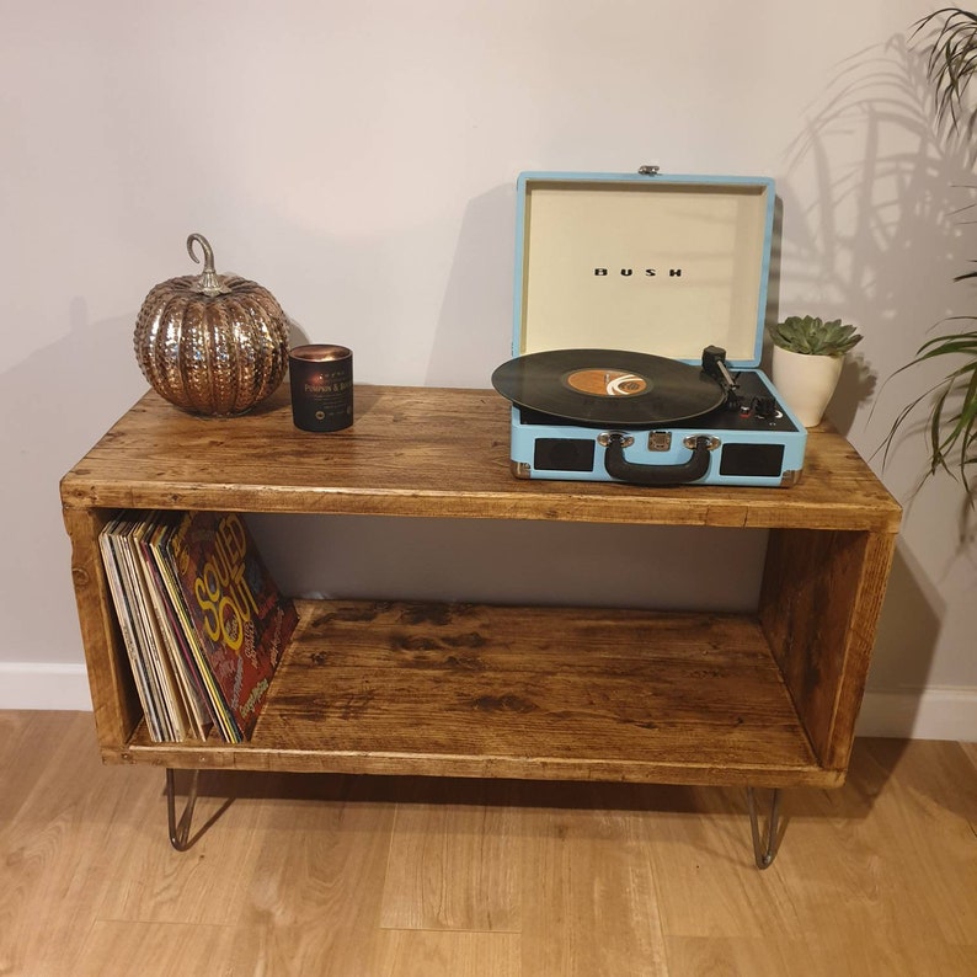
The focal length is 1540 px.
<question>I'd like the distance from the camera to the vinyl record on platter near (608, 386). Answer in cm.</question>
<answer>195.2</answer>
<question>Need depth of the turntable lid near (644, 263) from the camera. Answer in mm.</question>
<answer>2089</answer>
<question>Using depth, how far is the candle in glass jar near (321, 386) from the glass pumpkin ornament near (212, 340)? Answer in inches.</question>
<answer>5.9</answer>
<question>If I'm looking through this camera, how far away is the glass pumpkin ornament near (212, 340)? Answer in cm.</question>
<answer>195.0</answer>
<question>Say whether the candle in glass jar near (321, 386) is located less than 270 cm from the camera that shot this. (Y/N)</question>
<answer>Y</answer>
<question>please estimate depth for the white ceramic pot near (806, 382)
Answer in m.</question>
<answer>2.026</answer>
